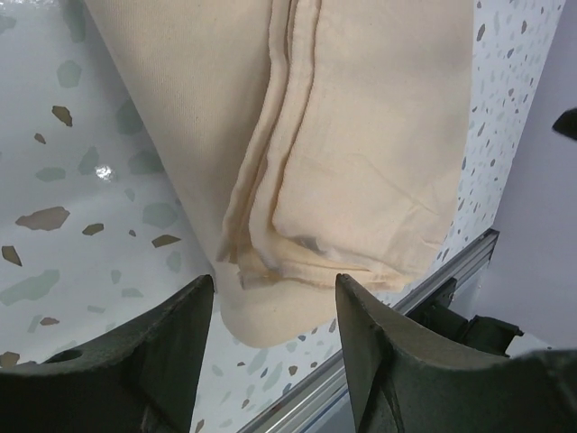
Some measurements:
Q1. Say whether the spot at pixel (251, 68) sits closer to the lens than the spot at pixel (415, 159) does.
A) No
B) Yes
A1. B)

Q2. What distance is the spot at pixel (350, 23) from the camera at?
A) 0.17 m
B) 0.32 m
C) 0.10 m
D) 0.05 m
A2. A)

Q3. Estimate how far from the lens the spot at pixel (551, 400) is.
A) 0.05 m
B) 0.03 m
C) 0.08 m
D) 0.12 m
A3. B)

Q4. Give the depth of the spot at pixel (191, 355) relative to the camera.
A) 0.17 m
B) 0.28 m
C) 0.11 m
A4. C)

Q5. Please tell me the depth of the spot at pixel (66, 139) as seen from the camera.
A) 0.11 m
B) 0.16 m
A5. B)

